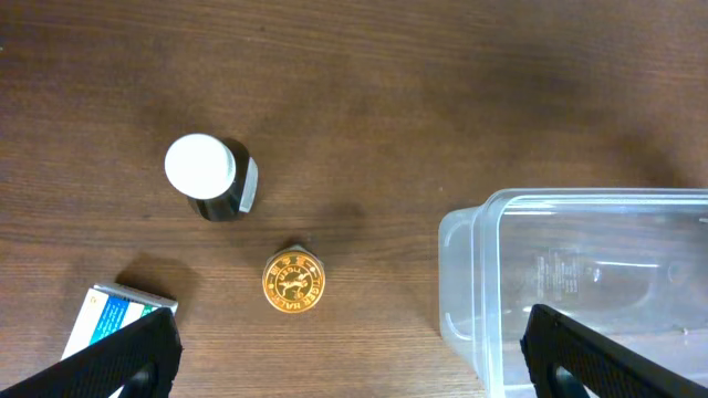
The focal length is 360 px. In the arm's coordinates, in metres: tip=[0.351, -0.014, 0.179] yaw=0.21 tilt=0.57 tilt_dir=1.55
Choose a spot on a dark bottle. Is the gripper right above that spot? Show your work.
Dark bottle: pixel (210, 165)
Going straight down, the gripper lands at: (320, 273)
Offset right in the picture ≈ -0.057 m
Offset up in the picture ≈ 0.056 m
Picture right, in the arm's axes = (cos(yaw), sin(yaw)) = (cos(0.21), sin(0.21)) = (0.978, 0.208)
Picture up, in the arm's axes = (-sin(yaw), cos(yaw)) = (-0.208, 0.978)
Move = offset right × picture right + offset up × picture up = -0.057 × (0.978, 0.208) + 0.056 × (-0.208, 0.978) = (-0.067, 0.043) m
Target = tip + move = (0.351, -0.014) + (-0.067, 0.043) = (0.284, 0.029) m
Distance to move = √((-0.067)² + 0.043²) = 0.080 m
Lined up (within 0.02 m)? 0.080 ≥ 0.02, so no
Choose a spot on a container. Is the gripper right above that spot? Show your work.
Container: pixel (593, 252)
Going straight down, the gripper lands at: (320, 273)
Offset right in the picture ≈ 0.250 m
Offset up in the picture ≈ 0.011 m
Picture right, in the arm's axes = (cos(yaw), sin(yaw)) = (cos(0.21), sin(0.21)) = (0.978, 0.208)
Picture up, in the arm's axes = (-sin(yaw), cos(yaw)) = (-0.208, 0.978)
Move = offset right × picture right + offset up × picture up = 0.250 × (0.978, 0.208) + 0.011 × (-0.208, 0.978) = (0.242, 0.063) m
Target = tip + move = (0.351, -0.014) + (0.242, 0.063) = (0.593, 0.049) m
Distance to move = √(0.242² + 0.063²) = 0.250 m
Lined up (within 0.02 m)? 0.250 ≥ 0.02, so no
